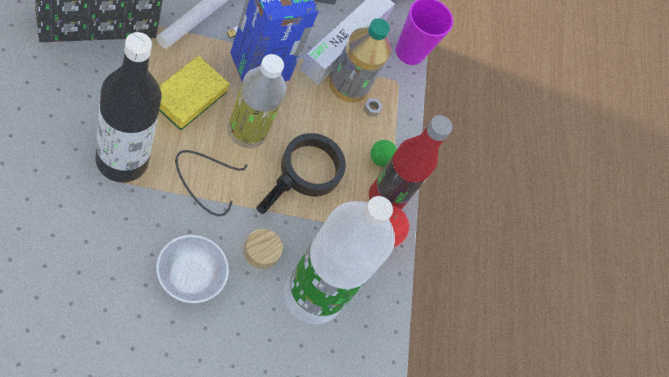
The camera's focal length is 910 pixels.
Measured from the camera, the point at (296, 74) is 147 cm away.
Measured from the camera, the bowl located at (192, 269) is 128 cm away.
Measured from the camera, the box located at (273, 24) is 128 cm away.
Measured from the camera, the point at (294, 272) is 125 cm away.
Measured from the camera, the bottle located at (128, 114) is 114 cm away.
